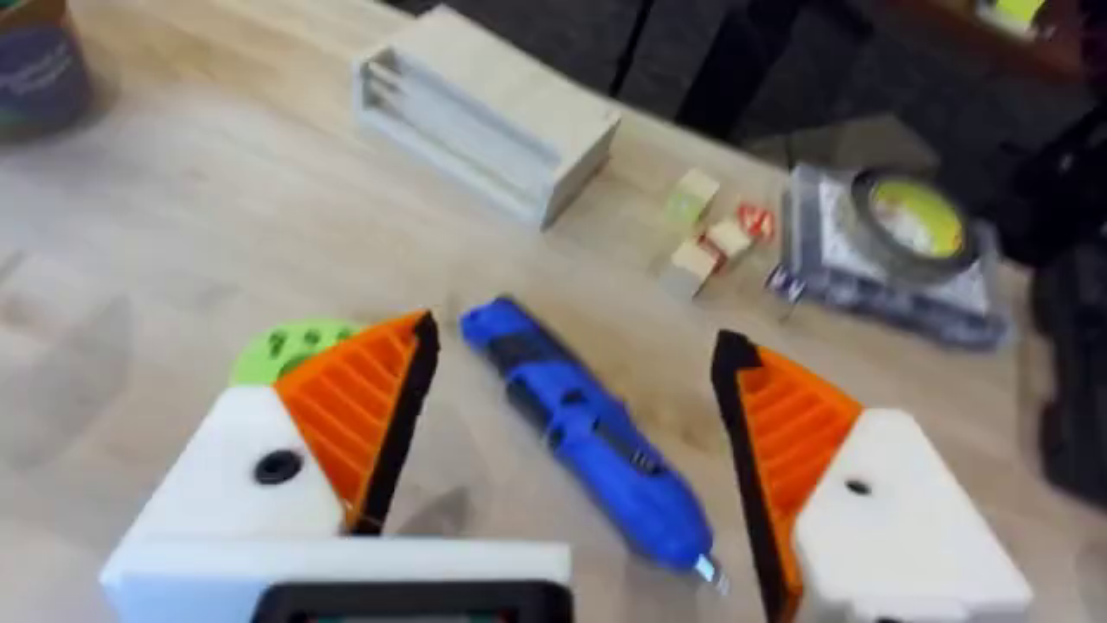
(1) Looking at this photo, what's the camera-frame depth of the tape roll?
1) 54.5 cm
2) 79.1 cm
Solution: 1
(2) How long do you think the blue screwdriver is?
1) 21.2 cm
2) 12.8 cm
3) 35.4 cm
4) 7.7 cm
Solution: 1
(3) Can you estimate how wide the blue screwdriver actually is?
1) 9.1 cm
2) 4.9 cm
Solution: 2
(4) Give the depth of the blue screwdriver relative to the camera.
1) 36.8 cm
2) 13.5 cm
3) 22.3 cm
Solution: 1
